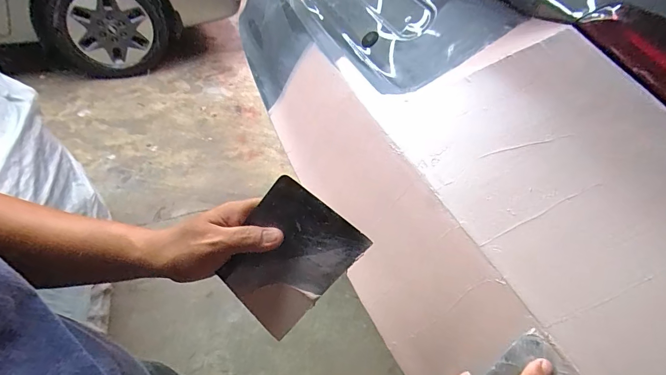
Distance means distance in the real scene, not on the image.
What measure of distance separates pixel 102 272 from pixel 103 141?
7.771ft

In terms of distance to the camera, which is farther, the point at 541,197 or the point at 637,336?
the point at 541,197

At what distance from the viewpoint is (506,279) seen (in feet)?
1.172

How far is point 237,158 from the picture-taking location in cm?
237.7

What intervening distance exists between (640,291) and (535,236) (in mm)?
88

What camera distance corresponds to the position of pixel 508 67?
416mm

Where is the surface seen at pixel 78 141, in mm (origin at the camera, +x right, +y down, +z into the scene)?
(-1630, -296, 2360)

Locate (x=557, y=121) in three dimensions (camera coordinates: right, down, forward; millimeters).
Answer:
(225, -66, 369)

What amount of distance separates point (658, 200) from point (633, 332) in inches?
4.47

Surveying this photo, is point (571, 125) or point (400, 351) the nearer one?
point (571, 125)

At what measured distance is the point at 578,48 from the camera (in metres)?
0.360

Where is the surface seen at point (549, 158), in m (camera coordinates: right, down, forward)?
(0.217, -0.029, 0.371)

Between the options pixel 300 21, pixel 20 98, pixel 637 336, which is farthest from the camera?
pixel 20 98

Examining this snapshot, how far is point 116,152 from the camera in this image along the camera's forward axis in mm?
2295

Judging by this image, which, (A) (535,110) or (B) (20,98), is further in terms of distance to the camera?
(B) (20,98)

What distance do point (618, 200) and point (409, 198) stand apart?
20.0 cm

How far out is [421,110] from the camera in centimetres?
47.1

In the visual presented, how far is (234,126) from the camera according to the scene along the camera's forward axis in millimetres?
2668

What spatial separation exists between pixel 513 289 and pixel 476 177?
0.120 meters

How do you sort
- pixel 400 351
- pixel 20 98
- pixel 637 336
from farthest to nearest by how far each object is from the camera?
pixel 20 98 > pixel 400 351 > pixel 637 336

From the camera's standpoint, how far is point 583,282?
33.3cm

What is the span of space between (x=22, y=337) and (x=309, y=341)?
1365 millimetres

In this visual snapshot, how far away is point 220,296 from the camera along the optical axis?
1.607m
